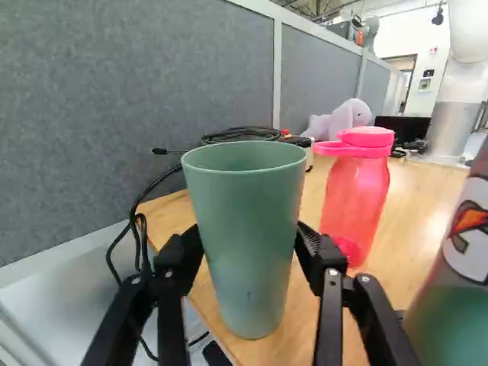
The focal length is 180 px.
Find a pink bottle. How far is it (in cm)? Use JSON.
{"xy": [358, 182], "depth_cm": 19.4}
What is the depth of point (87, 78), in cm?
32.2
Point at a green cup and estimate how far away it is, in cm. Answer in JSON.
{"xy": [245, 183], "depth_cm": 9.3}
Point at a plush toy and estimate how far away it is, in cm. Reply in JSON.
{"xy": [353, 113], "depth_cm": 66.7}
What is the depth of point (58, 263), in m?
0.346
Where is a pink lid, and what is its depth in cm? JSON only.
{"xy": [367, 141], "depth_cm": 18.1}
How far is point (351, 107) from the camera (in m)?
0.654
